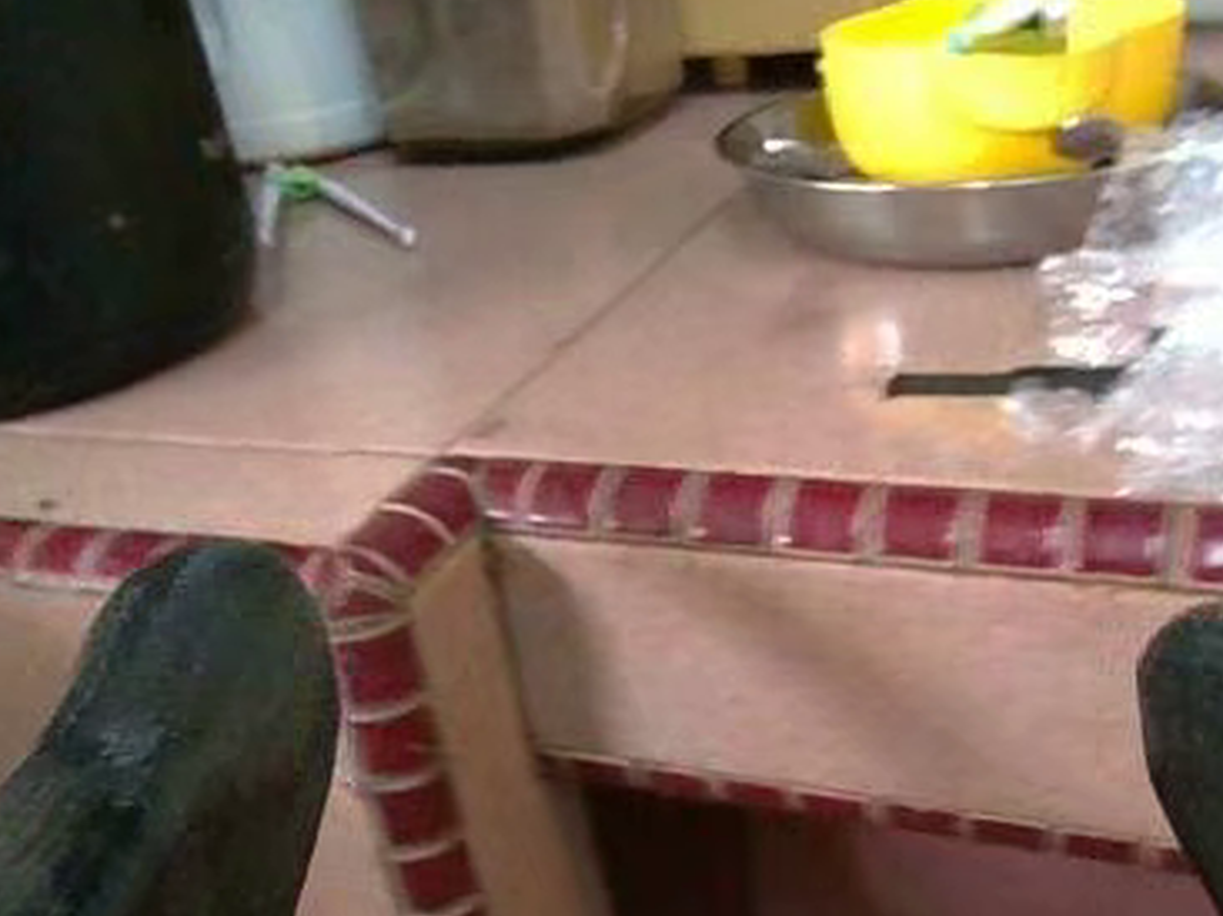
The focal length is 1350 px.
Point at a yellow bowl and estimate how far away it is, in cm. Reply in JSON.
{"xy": [923, 111], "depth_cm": 37.5}
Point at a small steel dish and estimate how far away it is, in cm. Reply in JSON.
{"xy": [1027, 218], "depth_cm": 36.5}
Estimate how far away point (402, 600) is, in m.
0.287
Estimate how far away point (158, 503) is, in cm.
32.4
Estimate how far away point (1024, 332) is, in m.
0.342
